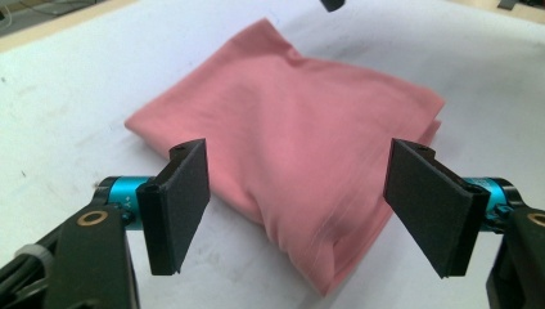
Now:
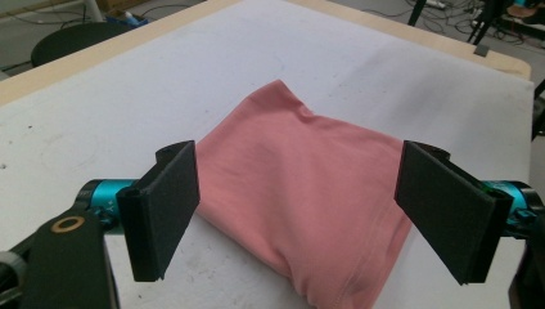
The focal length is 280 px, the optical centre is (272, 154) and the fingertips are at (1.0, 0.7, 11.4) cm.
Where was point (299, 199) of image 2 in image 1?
[277, 138]
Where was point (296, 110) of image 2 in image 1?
[284, 53]
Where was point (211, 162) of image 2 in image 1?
[186, 107]
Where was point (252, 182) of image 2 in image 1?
[228, 124]
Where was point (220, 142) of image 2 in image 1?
[197, 86]
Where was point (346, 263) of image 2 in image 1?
[325, 201]
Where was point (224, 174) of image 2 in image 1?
[198, 118]
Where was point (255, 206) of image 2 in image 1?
[230, 150]
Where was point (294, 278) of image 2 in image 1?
[265, 222]
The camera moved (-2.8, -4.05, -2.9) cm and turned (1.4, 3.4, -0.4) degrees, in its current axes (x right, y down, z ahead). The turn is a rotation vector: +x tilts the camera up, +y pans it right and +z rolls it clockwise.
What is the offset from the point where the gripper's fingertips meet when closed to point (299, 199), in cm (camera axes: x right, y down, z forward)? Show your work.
Match in image 1: (277, 138)
Lens distortion: small
Corrected for the turn = (277, 138) rotated by (-1.4, -3.4, 0.4) degrees = (260, 145)
Parallax in y = 145 − 199 = -54 px
Pixels from centre = 145 − 154 = -9 px
Depth = (focal length × move down − pixels from centre × move ahead) / parallax = (280 × (-4.05) − (-9) × (-2.9)) / (-54) = (-1134 − 26.1) / (-54) = -1160.1 / (-54) = 21.5 cm
Right of the camera = (x − centre x) × depth / focal length = (299 − 272) × 21.5 / 280 = 2.1 cm
Down from the camera = (y − centre y) × depth / focal length = (199 − 154) × 21.5 / 280 = 3.5 cm
From the fingertips = (right, down, depth) − fingertips = (2.1, 3.5, 21.5) − (1.0, 0.7, 11.4) = (1.1, 2.8, 10.1) cm
Would the fingertips close on that exact spot? no
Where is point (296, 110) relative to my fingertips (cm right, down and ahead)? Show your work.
Match in image 1: (284, 53)
Lens distortion: small
Corrected for the turn = (284, 53) rotated by (-1.4, -3.4, 0.4) degrees = (268, 61)
Parallax in y = 61 − 110 = -49 px
Pixels from centre = 61 − 154 = -93 px
Depth = (focal length × move down − pixels from centre × move ahead) / parallax = (280 × (-4.05) − (-93) × (-2.9)) / (-49) = (-1134 − 269.7) / (-49) = -1403.7 / (-49) = 28.6 cm
Right of the camera = (x − centre x) × depth / focal length = (296 − 272) × 28.6 / 280 = 2.5 cm
Down from the camera = (y − centre y) × depth / focal length = (110 − 154) × 28.6 / 280 = -4.5 cm
From the fingertips = (right, down, depth) − fingertips = (2.5, -4.5, 28.6) − (1.0, 0.7, 11.4) = (1.5, -5.2, 17.2) cm
Would the fingertips close on that exact spot? no
